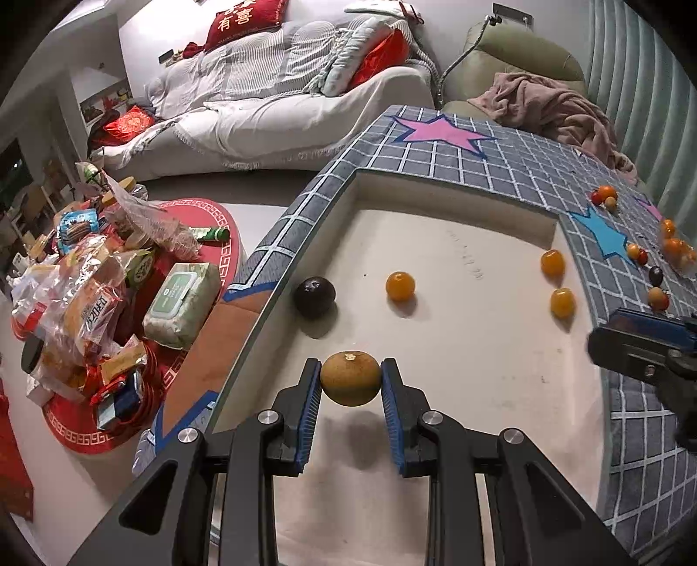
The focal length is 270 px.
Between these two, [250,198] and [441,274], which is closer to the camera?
[441,274]

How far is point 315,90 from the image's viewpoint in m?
0.953

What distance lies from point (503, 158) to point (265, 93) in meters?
1.559

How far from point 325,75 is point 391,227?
1.118m

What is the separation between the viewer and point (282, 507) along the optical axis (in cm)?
10.5

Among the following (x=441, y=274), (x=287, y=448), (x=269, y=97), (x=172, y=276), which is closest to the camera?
(x=287, y=448)

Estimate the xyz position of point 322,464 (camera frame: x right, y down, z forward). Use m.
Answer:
(-0.015, 0.087, 0.120)

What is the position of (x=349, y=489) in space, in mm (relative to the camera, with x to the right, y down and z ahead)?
(-1, 97, 111)

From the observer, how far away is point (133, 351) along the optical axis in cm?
30.6

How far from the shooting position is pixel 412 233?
0.731 feet

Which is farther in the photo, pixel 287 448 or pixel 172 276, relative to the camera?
pixel 172 276

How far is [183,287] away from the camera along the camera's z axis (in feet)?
1.247

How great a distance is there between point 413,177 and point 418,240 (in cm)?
6.5

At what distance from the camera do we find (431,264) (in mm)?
200

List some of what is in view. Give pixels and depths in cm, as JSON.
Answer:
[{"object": "brown fruit", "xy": [350, 378], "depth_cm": 10.4}]

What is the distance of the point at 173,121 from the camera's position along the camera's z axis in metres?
1.156

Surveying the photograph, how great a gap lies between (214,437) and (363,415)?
85 mm

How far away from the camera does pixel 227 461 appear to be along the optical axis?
0.205 feet
